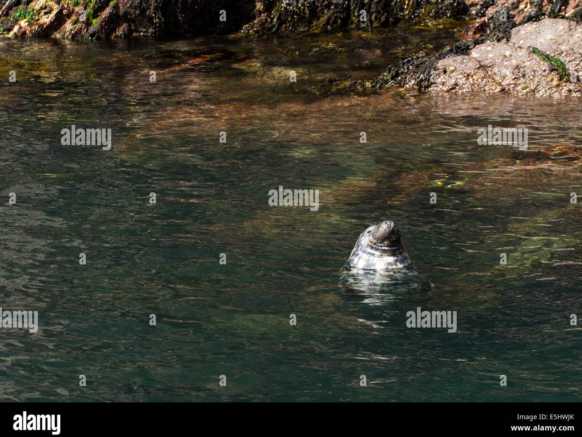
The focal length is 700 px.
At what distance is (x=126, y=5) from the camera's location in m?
20.7

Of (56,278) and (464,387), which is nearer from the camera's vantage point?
(464,387)

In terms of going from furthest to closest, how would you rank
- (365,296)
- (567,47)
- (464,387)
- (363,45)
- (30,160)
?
1. (363,45)
2. (567,47)
3. (30,160)
4. (365,296)
5. (464,387)

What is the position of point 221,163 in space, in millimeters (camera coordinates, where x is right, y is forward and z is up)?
(-955, 9732, 758)

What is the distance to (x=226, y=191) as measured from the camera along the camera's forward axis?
864 centimetres

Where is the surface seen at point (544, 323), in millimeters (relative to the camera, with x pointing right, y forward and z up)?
(1936, 5366, -797)

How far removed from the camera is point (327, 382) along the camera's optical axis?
4649mm

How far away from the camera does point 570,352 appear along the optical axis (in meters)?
4.97

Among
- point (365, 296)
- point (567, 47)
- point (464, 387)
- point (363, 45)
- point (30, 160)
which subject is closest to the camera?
point (464, 387)

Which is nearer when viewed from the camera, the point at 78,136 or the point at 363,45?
the point at 78,136

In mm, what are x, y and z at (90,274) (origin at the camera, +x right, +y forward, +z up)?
(-1806, 6369, -504)

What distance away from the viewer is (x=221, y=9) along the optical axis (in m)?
20.8

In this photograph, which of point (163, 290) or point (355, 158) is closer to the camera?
point (163, 290)

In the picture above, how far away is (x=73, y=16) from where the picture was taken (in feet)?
69.7

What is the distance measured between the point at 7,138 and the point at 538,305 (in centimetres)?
837

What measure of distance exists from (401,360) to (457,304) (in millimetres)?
1041

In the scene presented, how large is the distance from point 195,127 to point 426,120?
3.85m

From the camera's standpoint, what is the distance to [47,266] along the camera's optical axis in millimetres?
6531

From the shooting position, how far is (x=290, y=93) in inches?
546

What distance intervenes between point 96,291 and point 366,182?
4097mm

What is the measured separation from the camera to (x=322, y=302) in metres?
5.85

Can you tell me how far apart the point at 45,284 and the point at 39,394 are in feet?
5.94

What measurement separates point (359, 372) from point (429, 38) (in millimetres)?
14165
